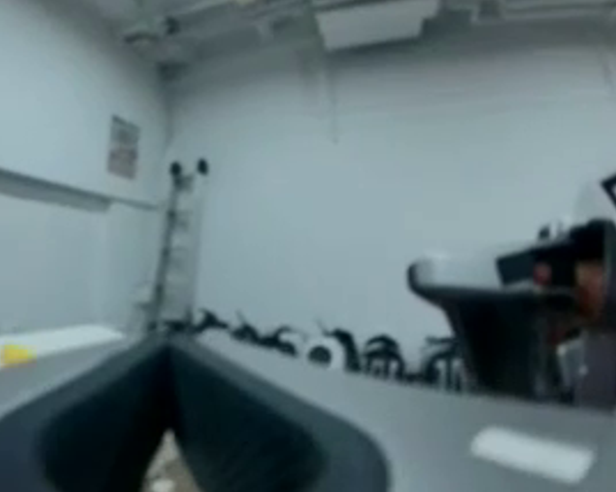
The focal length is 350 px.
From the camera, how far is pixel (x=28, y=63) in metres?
1.60 metres.

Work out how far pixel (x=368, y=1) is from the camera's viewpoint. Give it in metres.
2.43 metres.

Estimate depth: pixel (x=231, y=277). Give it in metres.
3.30 metres.

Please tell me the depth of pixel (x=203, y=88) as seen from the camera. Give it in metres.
3.38 metres.

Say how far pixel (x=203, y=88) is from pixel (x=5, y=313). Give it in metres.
2.94 metres.

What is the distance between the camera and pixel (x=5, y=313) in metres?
1.77 metres.

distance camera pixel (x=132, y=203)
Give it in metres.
2.98 metres.

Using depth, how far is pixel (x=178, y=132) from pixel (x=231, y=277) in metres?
1.67 metres.

